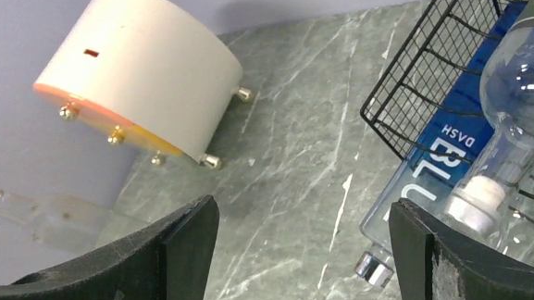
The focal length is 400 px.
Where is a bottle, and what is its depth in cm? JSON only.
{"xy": [65, 221], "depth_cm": 48.0}
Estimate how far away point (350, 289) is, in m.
0.44
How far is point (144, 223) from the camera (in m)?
0.69
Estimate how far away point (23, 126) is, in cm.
67.0
